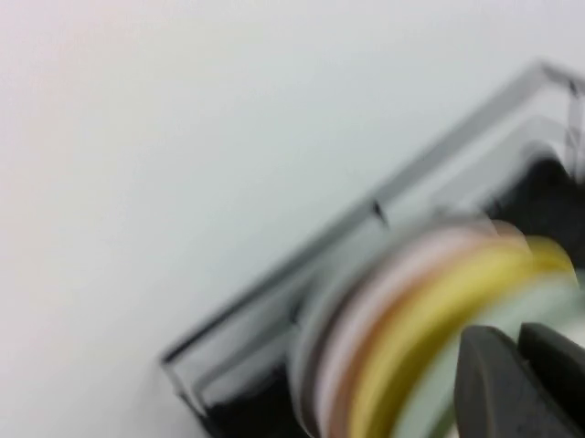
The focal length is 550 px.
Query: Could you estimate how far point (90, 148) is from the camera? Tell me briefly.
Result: The distance between the lens and point (90, 148) is 0.293 meters.
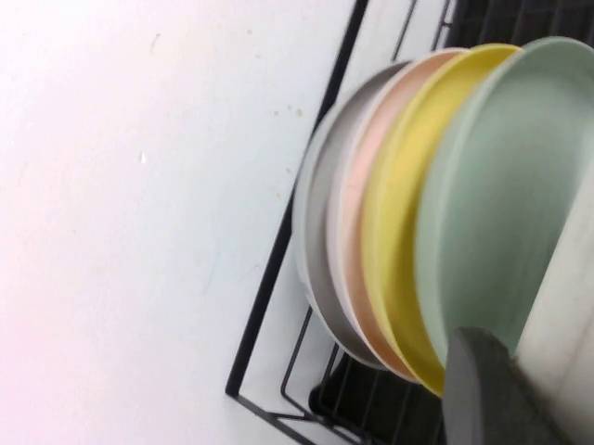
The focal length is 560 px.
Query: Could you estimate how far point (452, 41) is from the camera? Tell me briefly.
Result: The distance between the lens and point (452, 41) is 0.496 meters.
